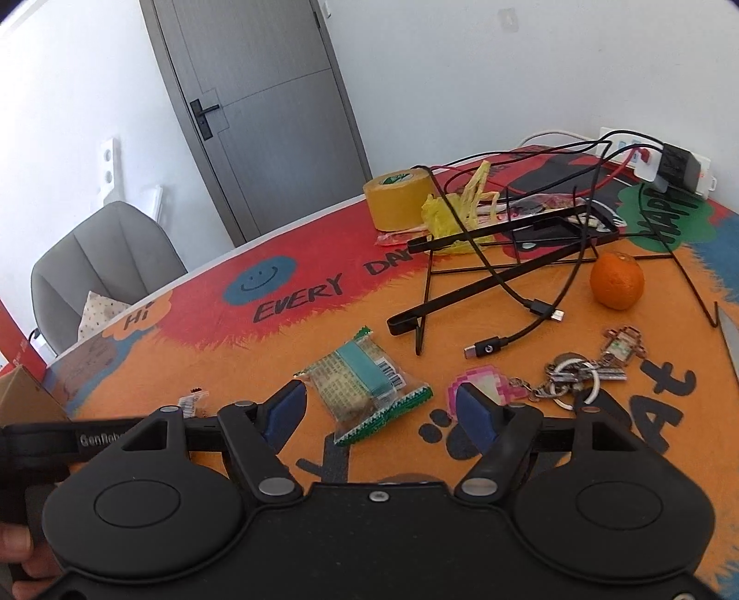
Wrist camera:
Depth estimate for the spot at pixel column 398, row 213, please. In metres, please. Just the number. 0.364
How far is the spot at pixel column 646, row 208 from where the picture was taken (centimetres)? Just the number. 29.4
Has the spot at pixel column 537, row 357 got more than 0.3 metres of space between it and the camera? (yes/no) No.
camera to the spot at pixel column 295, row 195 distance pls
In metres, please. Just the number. 1.832
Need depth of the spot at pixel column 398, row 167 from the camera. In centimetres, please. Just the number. 146.7
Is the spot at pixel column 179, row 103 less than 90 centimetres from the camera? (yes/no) No.
